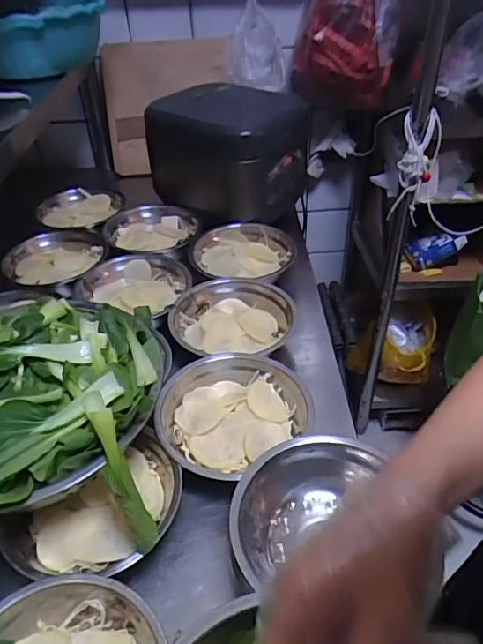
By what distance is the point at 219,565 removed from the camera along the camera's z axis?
0.543 meters

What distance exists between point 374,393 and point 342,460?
982 millimetres

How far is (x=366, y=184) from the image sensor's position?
4.479ft

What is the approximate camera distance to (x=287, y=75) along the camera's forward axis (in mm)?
1183

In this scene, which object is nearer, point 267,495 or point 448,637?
point 448,637

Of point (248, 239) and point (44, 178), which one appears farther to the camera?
point (44, 178)

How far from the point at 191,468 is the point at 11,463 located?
192mm

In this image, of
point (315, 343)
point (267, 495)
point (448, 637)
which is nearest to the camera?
point (448, 637)

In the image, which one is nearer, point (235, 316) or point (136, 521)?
point (136, 521)

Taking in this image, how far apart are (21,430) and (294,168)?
2.411 feet

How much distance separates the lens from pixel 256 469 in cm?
53.3

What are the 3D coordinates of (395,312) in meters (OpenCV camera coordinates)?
(0.423, -0.025, 1.393)

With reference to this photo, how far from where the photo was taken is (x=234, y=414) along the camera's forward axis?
2.094 feet

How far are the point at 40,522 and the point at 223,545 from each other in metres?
0.202

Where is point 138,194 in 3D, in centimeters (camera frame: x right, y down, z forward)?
(-27.2, -33.7, 134.3)

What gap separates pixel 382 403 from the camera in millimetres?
1515

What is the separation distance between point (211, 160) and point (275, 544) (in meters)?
0.756

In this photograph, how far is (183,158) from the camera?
1.024 meters

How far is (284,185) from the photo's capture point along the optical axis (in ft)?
3.239

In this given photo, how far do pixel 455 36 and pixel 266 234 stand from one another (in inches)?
22.09

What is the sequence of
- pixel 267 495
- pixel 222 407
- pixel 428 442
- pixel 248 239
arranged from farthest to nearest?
pixel 248 239, pixel 222 407, pixel 267 495, pixel 428 442

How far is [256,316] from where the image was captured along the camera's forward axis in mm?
821

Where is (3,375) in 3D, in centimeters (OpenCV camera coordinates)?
(-24.2, 5.4, 51.6)
